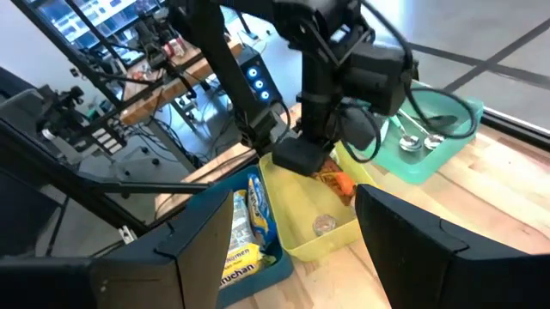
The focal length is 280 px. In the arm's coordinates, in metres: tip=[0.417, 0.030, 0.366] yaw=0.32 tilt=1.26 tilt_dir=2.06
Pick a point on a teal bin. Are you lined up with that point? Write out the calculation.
Teal bin: at (413, 166)
Where the gripper would land, going straight down: below the picture
Error right in the picture ~ 0.086 m
Error up in the picture ~ 0.274 m
Picture right, in the arm's axes = (cos(yaw), sin(yaw)) = (cos(0.32), sin(0.32)) = (0.949, 0.315)
Picture up, in the arm's axes = (-sin(yaw), cos(yaw)) = (-0.315, 0.949)
Move = error right * picture right + error up * picture up = 0.086 * (0.949, 0.315) + 0.274 * (-0.315, 0.949) = (-0.005, 0.287) m
New position = tip + move = (0.417, 0.030) + (-0.005, 0.287) = (0.412, 0.317) m
Distance to move = sqrt((-0.005)**2 + 0.287**2) = 0.287 m
Lined up (within 0.02 m)? 0.287 >= 0.02, so no
